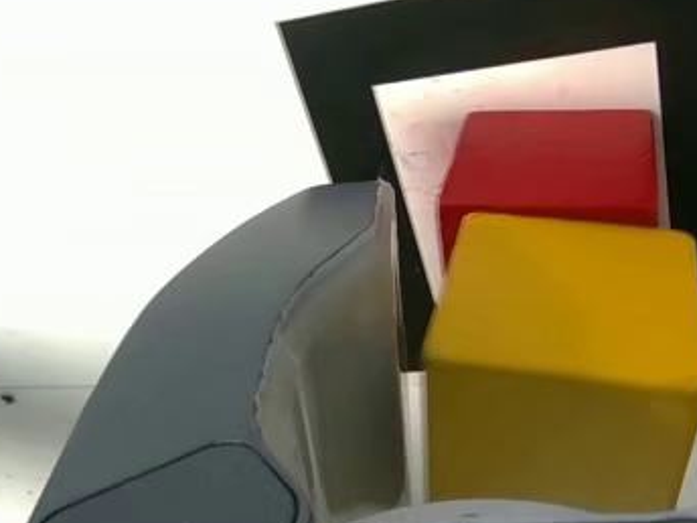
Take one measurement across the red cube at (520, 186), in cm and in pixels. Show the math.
Actual size ≈ 4.0 cm
Opposite edges: (441, 192), (658, 178)
Size in pixels = √((658 − 441)² + (192 − 178)²) = 217 px
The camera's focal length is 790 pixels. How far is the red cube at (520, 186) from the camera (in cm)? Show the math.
Depth = focal length × actual size / size in pixels = 790 × 4.0 / 217 = 14.6 cm
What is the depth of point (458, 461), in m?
0.126
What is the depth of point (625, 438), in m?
0.116
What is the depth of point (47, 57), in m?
0.197
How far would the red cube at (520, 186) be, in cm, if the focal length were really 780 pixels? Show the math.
Depth = focal length × actual size / size in pixels = 780 × 4.0 / 217 = 14.4 cm
